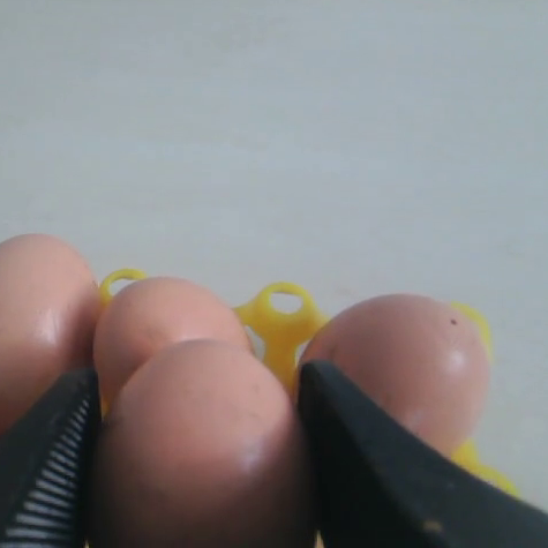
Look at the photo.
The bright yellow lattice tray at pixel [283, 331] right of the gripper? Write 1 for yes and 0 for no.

1

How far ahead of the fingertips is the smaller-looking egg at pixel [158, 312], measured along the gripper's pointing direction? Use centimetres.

2.3 cm

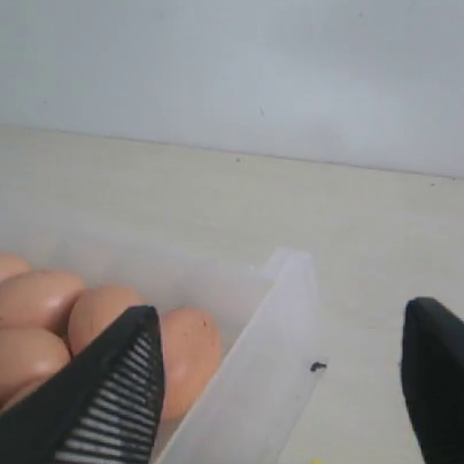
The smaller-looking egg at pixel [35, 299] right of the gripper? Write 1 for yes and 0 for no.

0

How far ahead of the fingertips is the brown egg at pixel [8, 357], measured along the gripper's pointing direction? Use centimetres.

13.3 cm

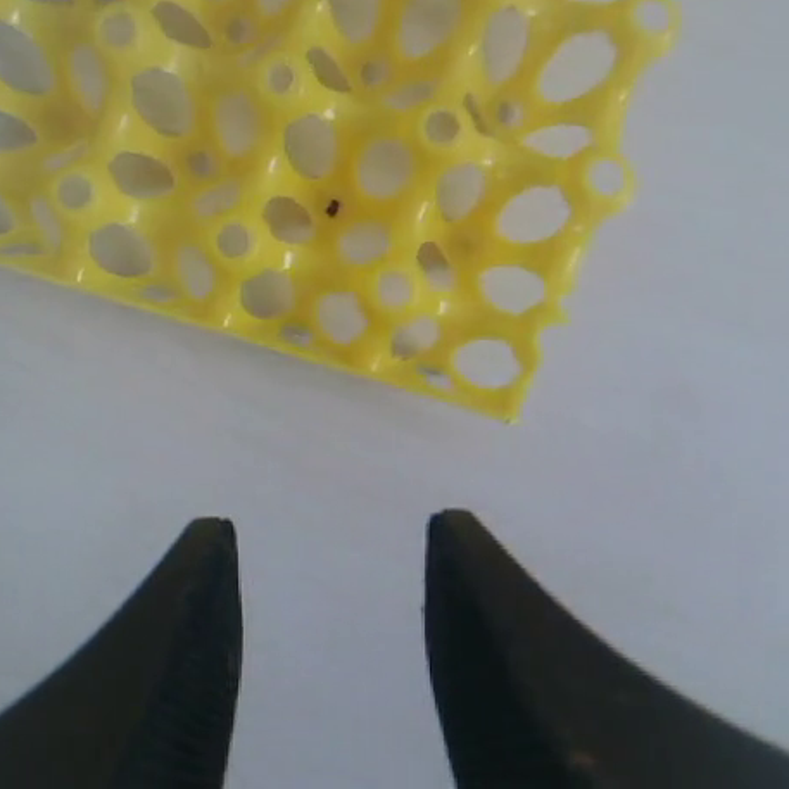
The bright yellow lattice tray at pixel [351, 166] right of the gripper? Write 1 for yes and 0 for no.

1

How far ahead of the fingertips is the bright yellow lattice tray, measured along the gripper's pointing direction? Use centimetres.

18.7 cm

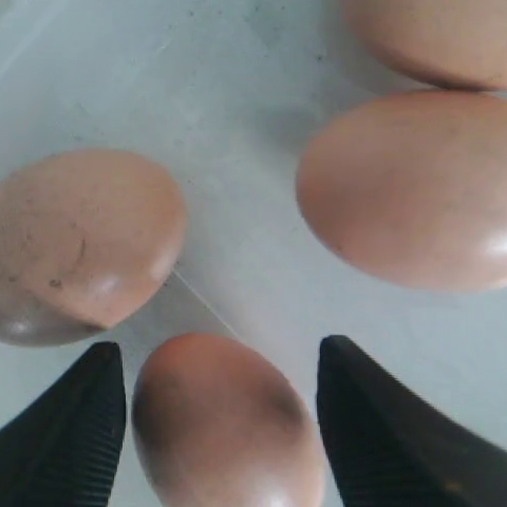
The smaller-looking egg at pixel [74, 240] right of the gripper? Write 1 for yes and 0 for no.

0

